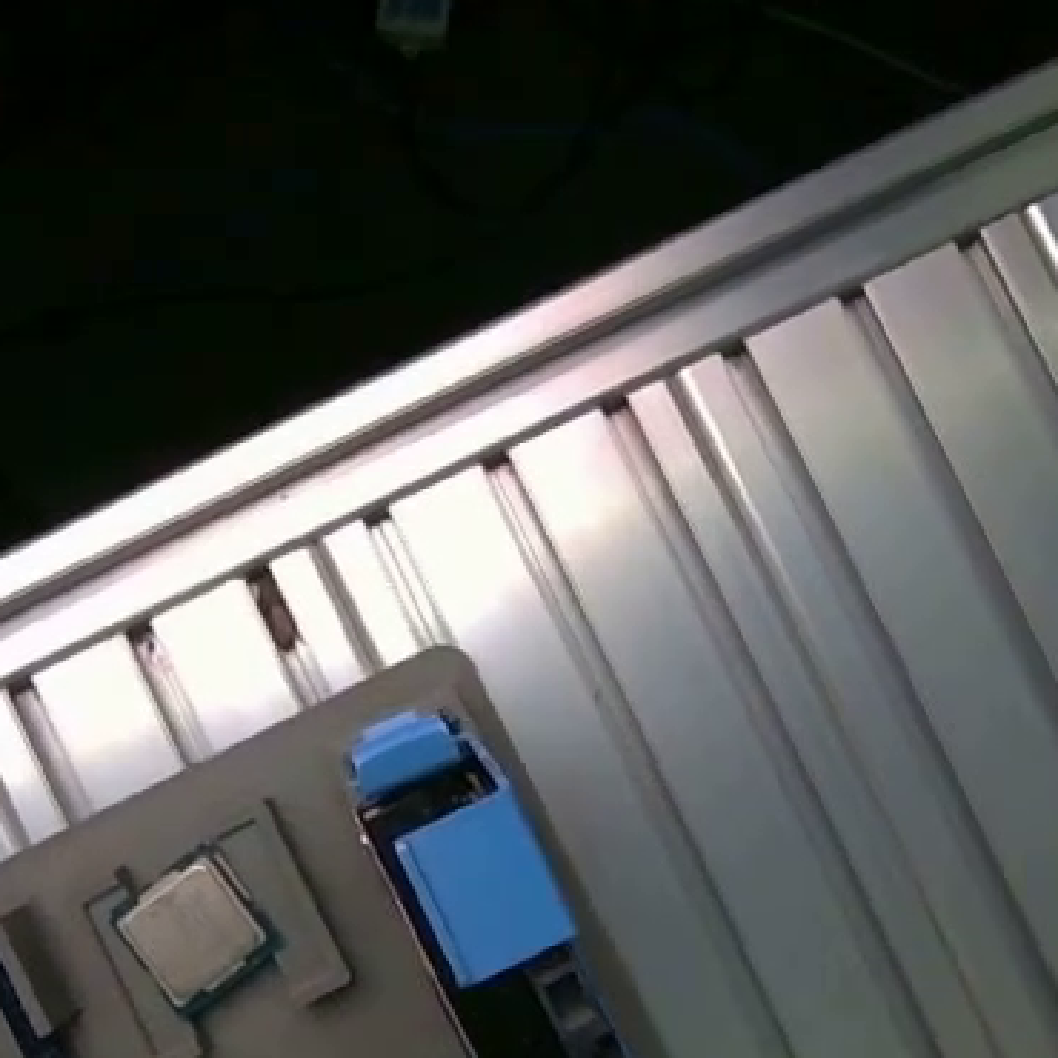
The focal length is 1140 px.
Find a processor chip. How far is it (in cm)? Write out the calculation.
Location: (190, 927)
Endpoints: (157, 882), (231, 981)
Size in pixels = sqrt((231 - 157)^2 + (981 - 882)^2) = 124 px
Real size ≈ 3.5 cm
Depth = focal length * real size / size in pixels = 1140 * 3.5 / 124 = 32.2 cm
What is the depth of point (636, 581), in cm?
33.9
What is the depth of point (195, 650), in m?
0.341
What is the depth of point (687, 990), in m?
0.335
